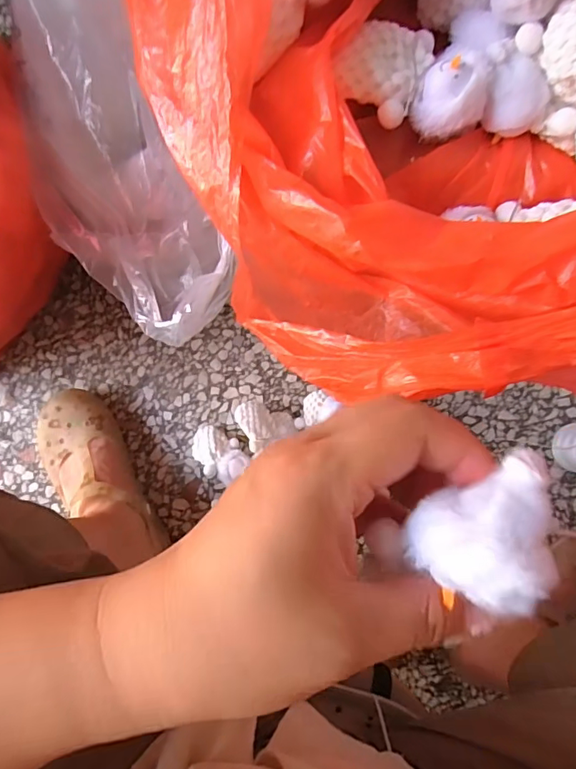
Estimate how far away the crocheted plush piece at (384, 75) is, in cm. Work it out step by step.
Opposite edges: (430, 32), (383, 127)
Physical size: about 5.5 cm
Size in pixels = sqrt((430 - 383)^2 + (127 - 32)^2) = 106 px
Focal length: about 480 px
Distance from the camera = focal length * physical size / size in pixels = 480 * 5.5 / 106 = 24.9 cm
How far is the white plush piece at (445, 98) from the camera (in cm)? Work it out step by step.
Opposite edges: (465, 46), (427, 140)
Physical size: about 5.2 cm
Size in pixels = sqrt((465 - 427)^2 + (140 - 46)^2) = 101 px
Distance from the camera = focal length * physical size / size in pixels = 480 * 5.2 / 101 = 24.7 cm
